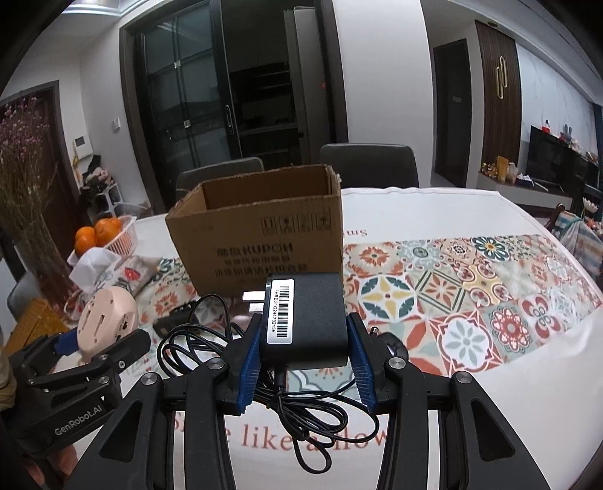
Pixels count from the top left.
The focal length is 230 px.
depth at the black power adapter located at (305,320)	10.4 centimeters.
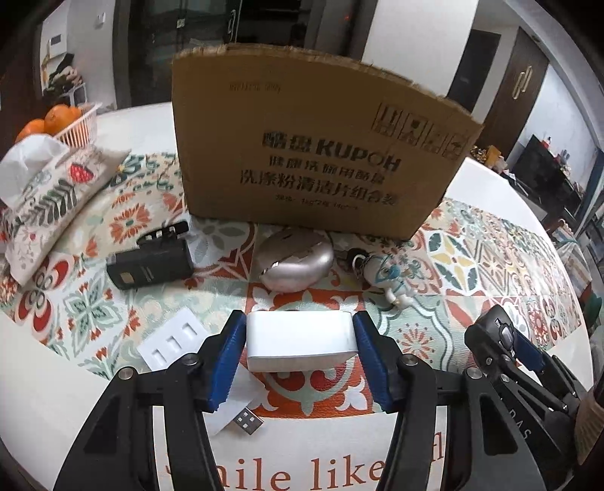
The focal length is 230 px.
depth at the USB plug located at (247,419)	10.5 centimeters.
